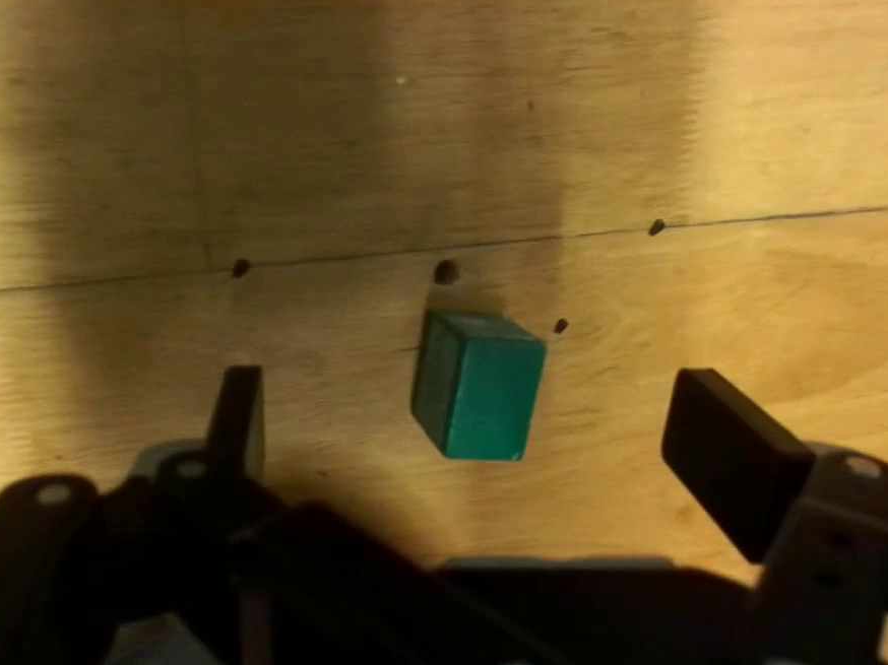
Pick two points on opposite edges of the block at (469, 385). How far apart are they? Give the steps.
Actual span ≈ 4.2 cm
Endpoints: (415, 376), (536, 397)
Apparent span = √((536 − 415)² + (397 − 376)²) = 123 px
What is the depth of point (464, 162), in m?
0.24
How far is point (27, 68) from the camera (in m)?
0.21
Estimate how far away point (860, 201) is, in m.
0.27
